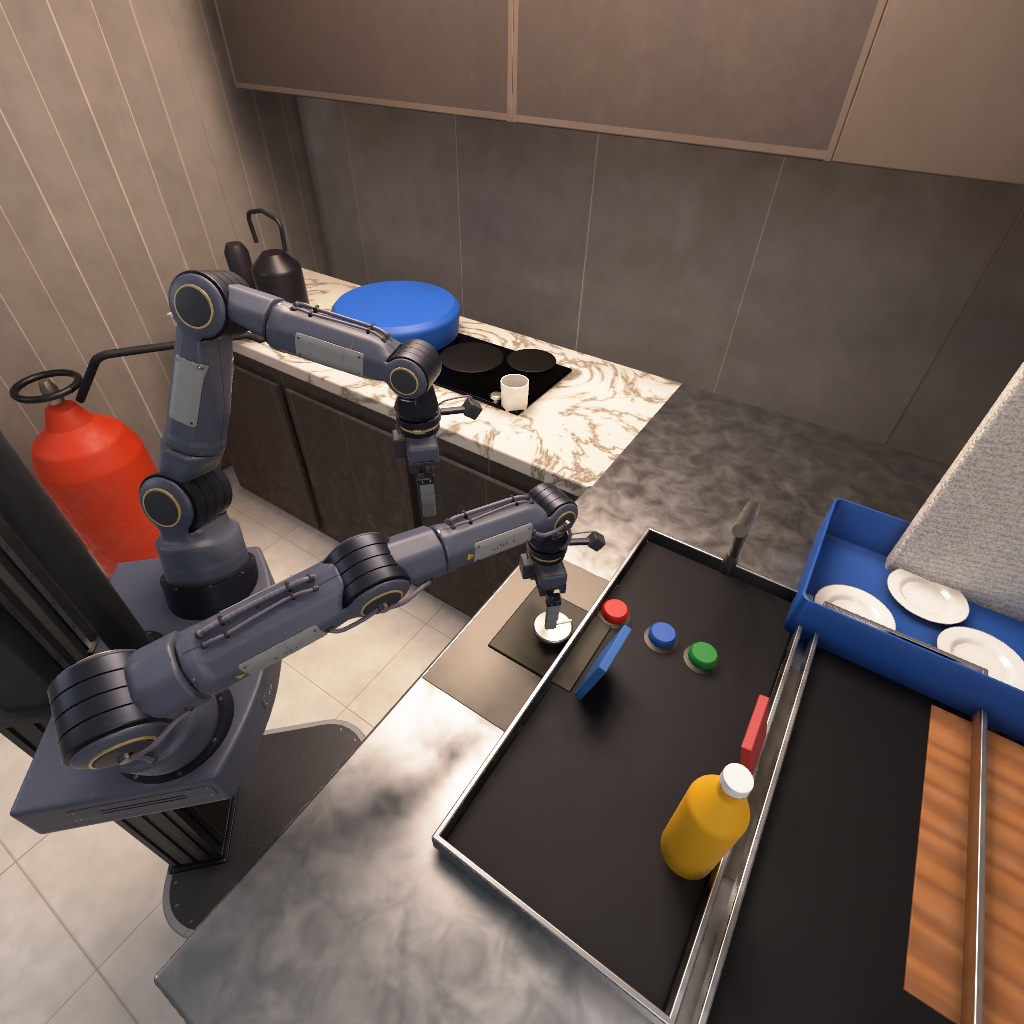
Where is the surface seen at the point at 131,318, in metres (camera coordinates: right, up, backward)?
(-1.527, 0.776, -2.210)

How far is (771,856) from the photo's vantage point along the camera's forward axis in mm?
792

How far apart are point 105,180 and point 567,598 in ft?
7.34

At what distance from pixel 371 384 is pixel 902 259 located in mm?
1612

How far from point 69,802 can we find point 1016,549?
1.62m

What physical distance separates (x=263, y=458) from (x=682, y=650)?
1977mm

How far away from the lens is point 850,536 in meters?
1.26

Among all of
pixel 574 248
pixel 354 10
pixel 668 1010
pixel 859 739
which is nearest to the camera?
pixel 668 1010

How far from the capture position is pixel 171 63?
199.9cm

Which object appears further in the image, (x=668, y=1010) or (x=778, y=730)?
(x=778, y=730)

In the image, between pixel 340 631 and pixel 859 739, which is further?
pixel 859 739

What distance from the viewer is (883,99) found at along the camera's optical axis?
3.597 feet

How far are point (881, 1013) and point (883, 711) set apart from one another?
0.44 m

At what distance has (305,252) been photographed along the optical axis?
275.1 cm

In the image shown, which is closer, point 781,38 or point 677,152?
point 781,38

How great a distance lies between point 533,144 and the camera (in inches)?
77.42

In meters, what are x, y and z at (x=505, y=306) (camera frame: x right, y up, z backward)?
(-0.029, 0.904, -2.422)

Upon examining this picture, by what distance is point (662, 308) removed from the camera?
2039mm

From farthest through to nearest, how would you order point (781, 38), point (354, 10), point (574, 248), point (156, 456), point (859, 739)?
point (156, 456) > point (574, 248) > point (354, 10) > point (781, 38) > point (859, 739)

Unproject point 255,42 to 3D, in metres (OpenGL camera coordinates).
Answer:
(-0.857, 1.569, -1.841)

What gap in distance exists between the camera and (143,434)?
95.56 inches

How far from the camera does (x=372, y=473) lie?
193.9 centimetres

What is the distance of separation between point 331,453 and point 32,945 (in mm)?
1558
